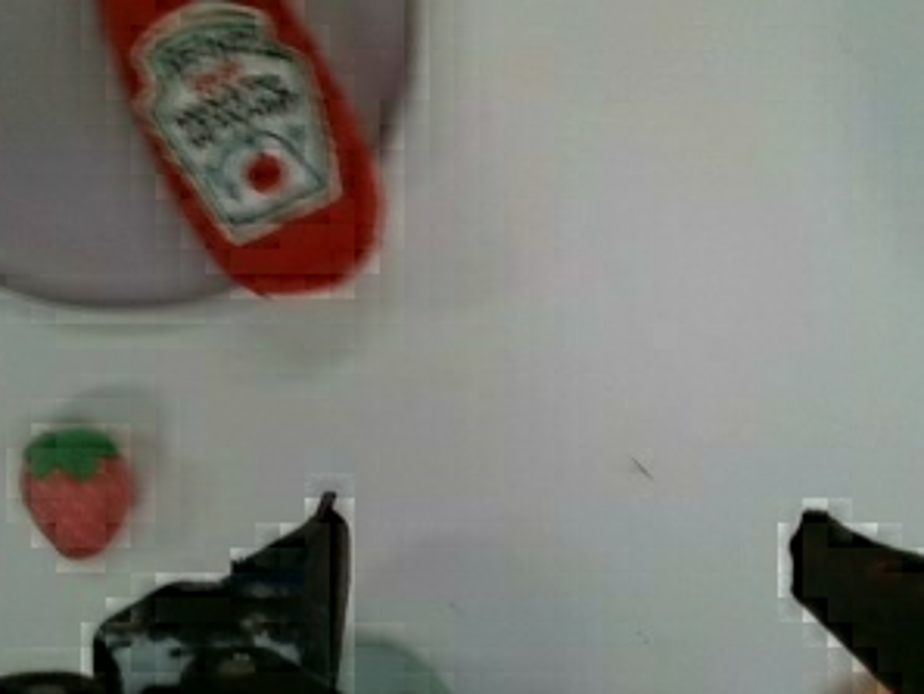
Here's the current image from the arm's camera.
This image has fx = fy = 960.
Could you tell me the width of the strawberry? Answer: 4.2 cm.
